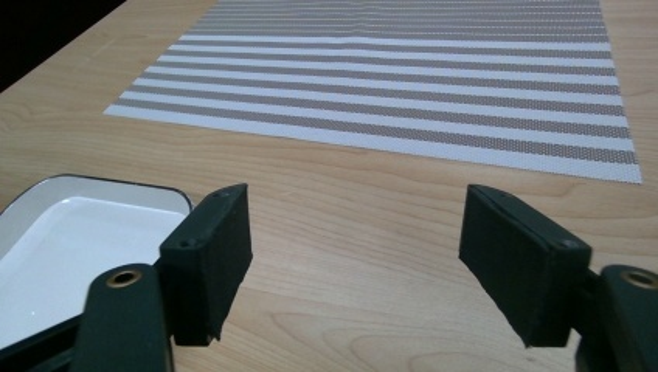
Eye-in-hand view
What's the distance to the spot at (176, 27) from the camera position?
about 44.2cm
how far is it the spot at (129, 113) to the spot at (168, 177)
about 11.7cm
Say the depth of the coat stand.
I don't see any coat stand in this image.
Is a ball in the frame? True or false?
false
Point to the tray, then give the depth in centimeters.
(70, 222), 24.8cm
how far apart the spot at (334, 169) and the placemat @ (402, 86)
about 10.5cm
